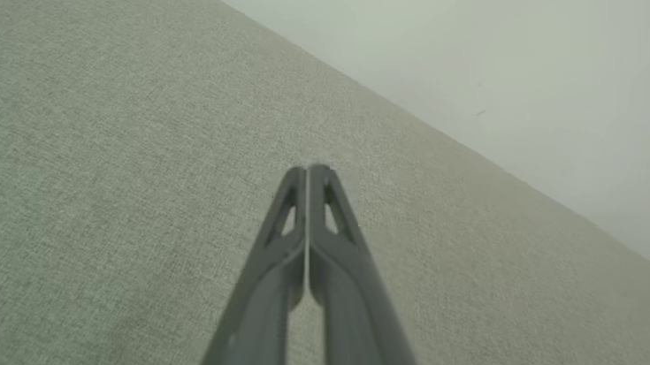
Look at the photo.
How much more distant than pixel [2, 307] is pixel [238, 1]? (Unit: cm) Number only. 44.7
Please report the distance between the lens and pixel [117, 323]. (Unit: cm) Number only. 17.2
Looking at this photo, is pixel [528, 25] farther from the camera than pixel [141, 319]? Yes or no? yes
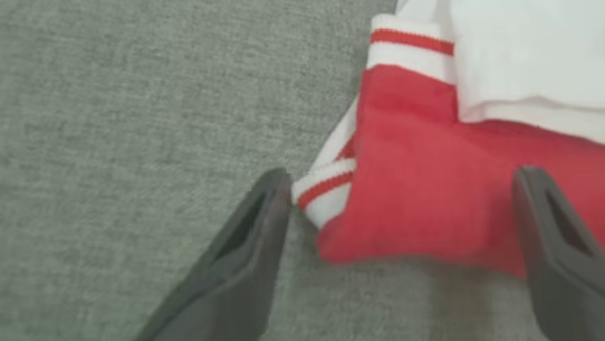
How much more distant than pixel [361, 124] is pixel [445, 6]? (Unit: cm) Number only. 2.2
Please report the distance between the lens and pixel [135, 166]. (Unit: cm) Number only. 11.7
Looking at this photo, is pixel [407, 254] farther from the camera than pixel [175, 31]? Yes or no? no
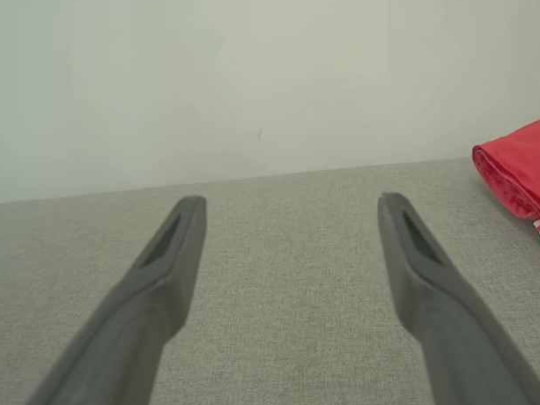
How much more distant than pixel [31, 239] is pixel [23, 157]? (Unit: cm) Number only. 29.6
Please report the distance between the lens and pixel [446, 321]. (Unit: cm) Number only. 7.4
Looking at this photo, is pixel [315, 63] farther from the camera than pixel [331, 324]? Yes or no? yes
